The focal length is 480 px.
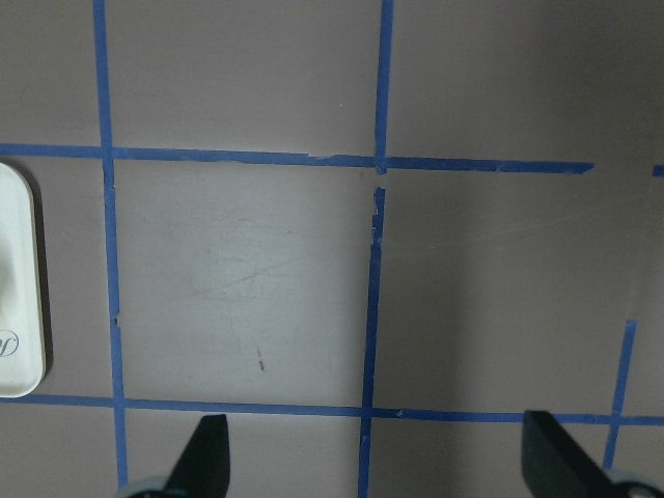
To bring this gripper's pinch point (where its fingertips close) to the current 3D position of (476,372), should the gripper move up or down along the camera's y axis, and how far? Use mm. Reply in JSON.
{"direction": "down", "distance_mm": 59}

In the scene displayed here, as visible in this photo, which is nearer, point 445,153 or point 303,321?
point 445,153

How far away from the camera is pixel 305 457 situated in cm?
47.7

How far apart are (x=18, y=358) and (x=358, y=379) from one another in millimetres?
325

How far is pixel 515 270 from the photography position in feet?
1.43

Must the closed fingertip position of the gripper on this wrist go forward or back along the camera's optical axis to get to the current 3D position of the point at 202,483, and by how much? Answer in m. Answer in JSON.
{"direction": "back", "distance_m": 0.043}

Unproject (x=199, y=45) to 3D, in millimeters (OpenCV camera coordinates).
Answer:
(-113, -172, 402)

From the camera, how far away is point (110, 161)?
0.42 meters

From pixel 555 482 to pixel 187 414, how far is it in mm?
413

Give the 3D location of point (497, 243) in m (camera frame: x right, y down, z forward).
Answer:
(0.146, -0.007, 0.432)

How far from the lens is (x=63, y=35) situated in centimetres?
40.2

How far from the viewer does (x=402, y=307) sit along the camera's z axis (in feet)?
1.46

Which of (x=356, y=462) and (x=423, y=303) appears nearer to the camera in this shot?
(x=423, y=303)

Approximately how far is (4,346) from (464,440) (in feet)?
1.48

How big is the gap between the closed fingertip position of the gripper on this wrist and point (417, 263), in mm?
287

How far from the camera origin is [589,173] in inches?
16.49

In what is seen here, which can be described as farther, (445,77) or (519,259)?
(519,259)

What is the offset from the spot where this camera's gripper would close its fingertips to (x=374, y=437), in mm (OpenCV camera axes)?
(26, 125, 312)

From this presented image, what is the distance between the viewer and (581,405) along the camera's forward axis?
46.3cm

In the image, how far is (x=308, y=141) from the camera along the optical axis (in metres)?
0.42

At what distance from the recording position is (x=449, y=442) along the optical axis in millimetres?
472

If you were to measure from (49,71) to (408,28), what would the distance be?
30.5 centimetres

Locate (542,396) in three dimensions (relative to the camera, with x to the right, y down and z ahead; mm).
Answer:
(199, 140, 462)

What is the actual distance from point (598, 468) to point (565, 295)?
14.23 inches

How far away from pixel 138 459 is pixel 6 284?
210 mm
